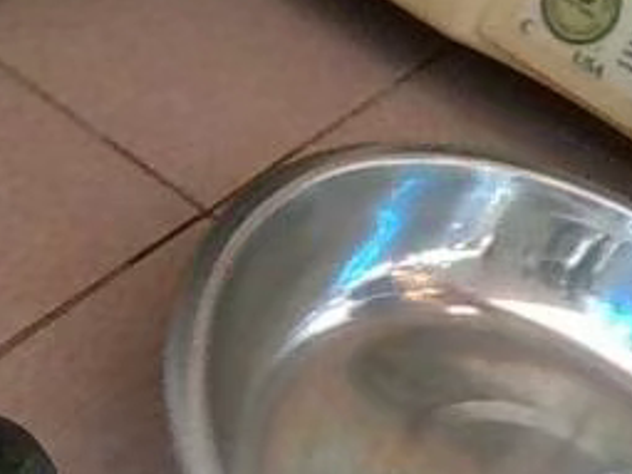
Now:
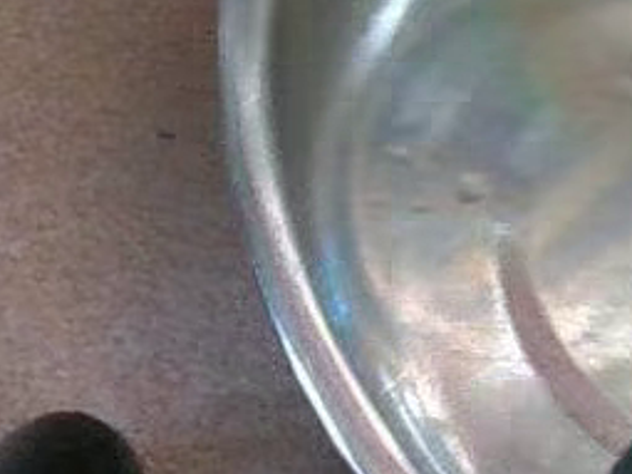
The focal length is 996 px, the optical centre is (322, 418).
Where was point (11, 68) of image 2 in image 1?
[60, 406]
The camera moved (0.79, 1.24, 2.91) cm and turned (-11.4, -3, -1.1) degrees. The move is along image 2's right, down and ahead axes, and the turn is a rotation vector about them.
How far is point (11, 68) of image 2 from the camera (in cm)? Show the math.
Match in image 1: (60, 406)
Lens distortion: small
Without the rotation = (60, 406) rotated by (11.4, 3, 1.1) degrees = (112, 201)
Disparity in y = 201 − 68 = 133 px
Pixels from centre = 201 − 418 = -217 px
Depth = (focal length × move down − pixels from centre × move ahead) / disparity = (996 × 1.24 − (-217) × 2.91) / 133 = (1235.04 − (-631.47)) / 133 = 1866.51 / 133 = 14.0 cm
